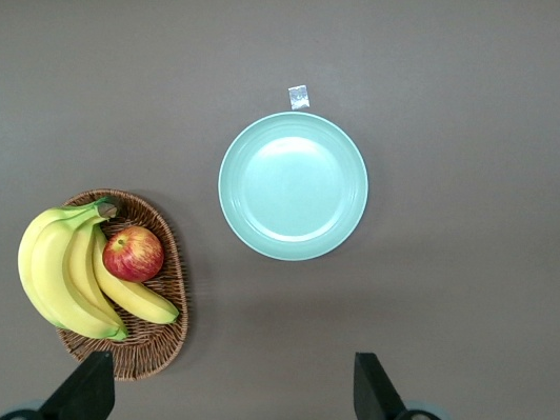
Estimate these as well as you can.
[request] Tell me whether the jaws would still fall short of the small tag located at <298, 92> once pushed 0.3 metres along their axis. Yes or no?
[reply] Yes.
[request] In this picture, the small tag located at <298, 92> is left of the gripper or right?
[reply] With respect to the fingers, the small tag located at <298, 92> is located on the right.
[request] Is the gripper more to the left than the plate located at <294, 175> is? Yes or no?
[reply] Yes.
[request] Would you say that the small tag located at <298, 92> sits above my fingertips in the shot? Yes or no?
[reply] Yes.
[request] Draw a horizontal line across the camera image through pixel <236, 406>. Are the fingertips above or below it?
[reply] In the camera image, the fingertips are above pixel <236, 406>.
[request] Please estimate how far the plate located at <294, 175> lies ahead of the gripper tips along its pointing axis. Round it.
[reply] Along where the gripper points, the separation between its tips and the plate located at <294, 175> is 40 centimetres.
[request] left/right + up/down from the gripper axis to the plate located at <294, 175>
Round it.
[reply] In the tool frame, pointing the fingers straight at the plate located at <294, 175> calls for a shift of 5 centimetres right and 7 centimetres up.
